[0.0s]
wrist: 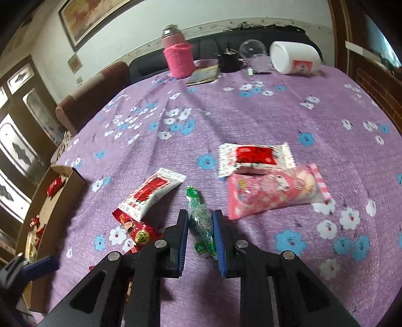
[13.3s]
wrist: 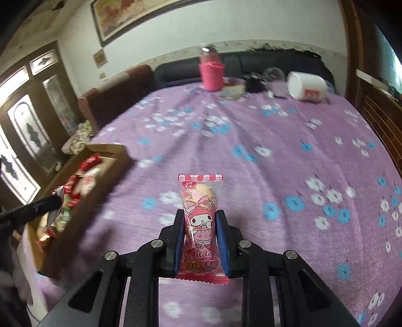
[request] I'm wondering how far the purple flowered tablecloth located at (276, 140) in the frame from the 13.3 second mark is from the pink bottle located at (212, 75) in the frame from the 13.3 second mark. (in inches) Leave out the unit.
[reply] 14.4
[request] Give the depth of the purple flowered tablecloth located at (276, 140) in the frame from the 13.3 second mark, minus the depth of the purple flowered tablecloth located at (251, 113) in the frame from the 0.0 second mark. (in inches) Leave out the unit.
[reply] 1.8
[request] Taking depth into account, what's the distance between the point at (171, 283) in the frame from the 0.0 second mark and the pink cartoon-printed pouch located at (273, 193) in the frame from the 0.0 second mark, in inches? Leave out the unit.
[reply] 4.4
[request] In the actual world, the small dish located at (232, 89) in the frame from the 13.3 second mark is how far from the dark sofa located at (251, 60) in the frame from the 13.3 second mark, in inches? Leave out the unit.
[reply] 39.0
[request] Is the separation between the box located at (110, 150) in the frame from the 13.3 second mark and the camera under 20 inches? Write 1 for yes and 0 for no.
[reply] 1
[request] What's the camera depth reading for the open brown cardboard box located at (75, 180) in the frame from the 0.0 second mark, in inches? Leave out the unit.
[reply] 7.7
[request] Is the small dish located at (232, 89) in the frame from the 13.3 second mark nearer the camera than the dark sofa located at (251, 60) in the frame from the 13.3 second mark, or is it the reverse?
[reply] small dish
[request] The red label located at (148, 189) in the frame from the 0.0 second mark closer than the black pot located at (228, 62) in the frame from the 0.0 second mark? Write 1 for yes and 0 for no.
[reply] 1
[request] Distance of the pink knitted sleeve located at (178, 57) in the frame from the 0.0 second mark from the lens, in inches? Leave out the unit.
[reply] 13.8
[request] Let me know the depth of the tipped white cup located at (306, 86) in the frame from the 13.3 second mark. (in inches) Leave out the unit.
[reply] 11.7
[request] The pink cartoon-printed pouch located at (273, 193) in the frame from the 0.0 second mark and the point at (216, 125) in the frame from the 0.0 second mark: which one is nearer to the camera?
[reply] pink cartoon-printed pouch located at (273, 193) in the frame from the 0.0 second mark
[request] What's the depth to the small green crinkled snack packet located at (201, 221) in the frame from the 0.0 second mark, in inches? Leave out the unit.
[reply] 4.6
